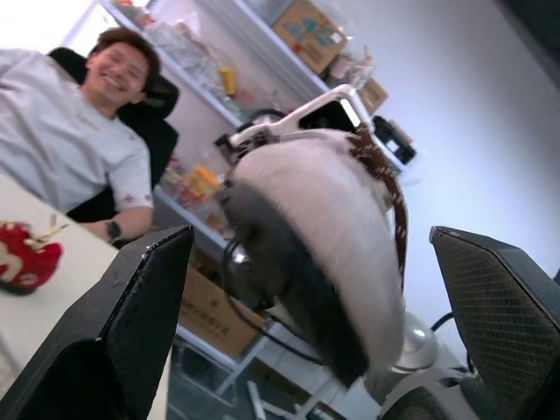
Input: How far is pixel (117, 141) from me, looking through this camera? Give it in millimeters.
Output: Approximately 1086 mm
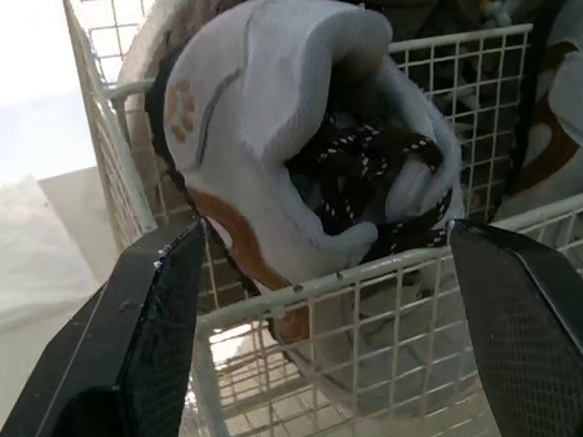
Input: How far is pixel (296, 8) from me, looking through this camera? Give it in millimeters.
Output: Approximately 127 mm
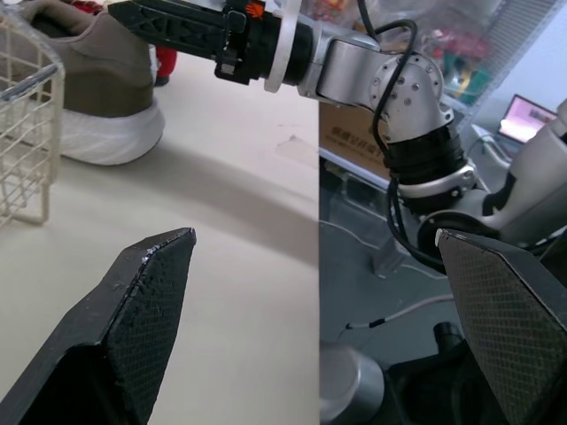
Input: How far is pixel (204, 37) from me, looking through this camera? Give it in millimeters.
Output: Approximately 242 mm
